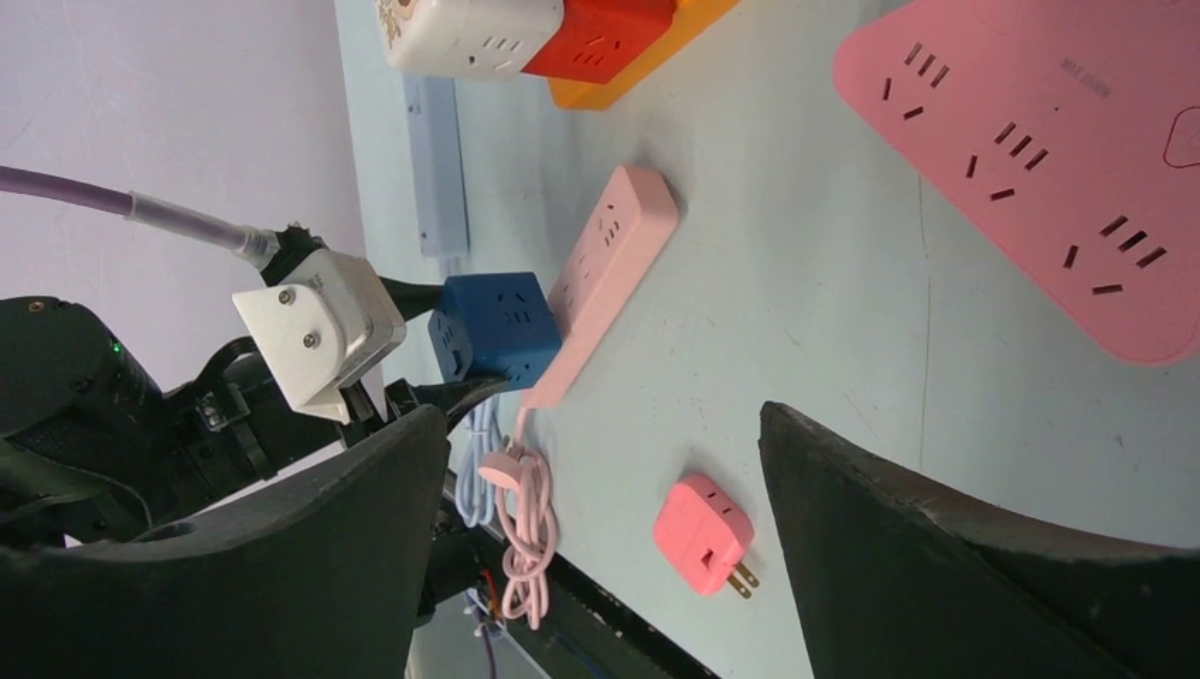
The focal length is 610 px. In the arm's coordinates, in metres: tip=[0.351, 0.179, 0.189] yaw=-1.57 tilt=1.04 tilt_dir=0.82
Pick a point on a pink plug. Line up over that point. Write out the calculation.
Pink plug: at (702, 524)
Spot straight below the gripper: (923, 317)
Offset right in the image ~ -0.106 m
Offset up in the image ~ -0.144 m
Image right, in the arm's axes = (cos(yaw), sin(yaw)) = (cos(-1.57), sin(-1.57)) = (0.001, -1.000)
Image up, in the arm's axes = (-sin(yaw), cos(yaw)) = (1.000, 0.001)
Move = offset right * image right + offset up * image up = -0.106 * (0.001, -1.000) + (-0.144) * (1.000, 0.001) = (-0.144, 0.106) m
Target = tip + move = (0.351, 0.179) + (-0.144, 0.106) = (0.207, 0.285) m
Distance to move = sqrt((-0.144)**2 + 0.106**2) = 0.179 m
Already lined up (within 0.02 m)? 0.179 >= 0.02, so no
